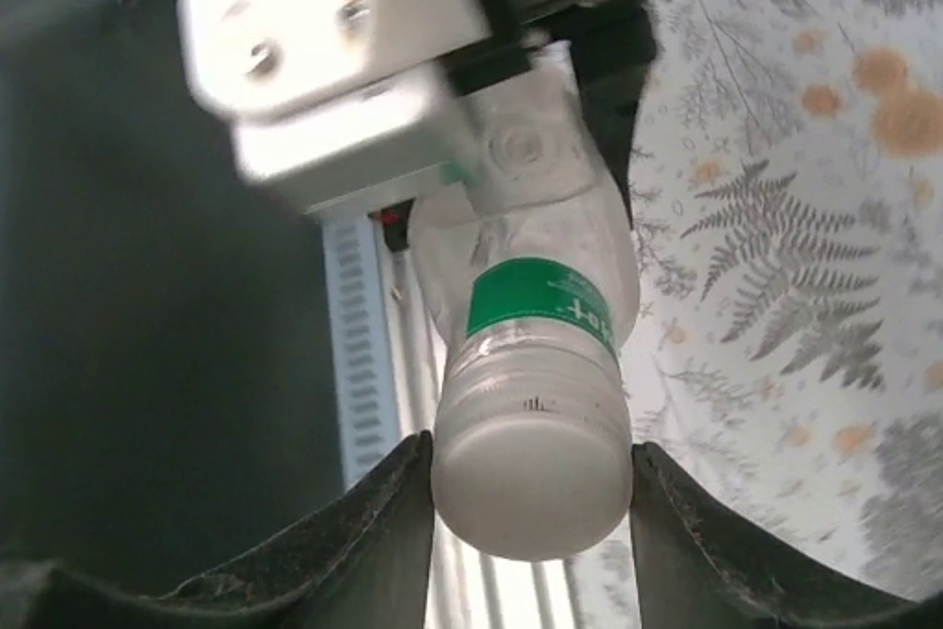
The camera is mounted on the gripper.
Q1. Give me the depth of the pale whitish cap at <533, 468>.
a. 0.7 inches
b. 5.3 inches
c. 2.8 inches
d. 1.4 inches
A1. b

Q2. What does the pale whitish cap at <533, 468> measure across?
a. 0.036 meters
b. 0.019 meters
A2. a

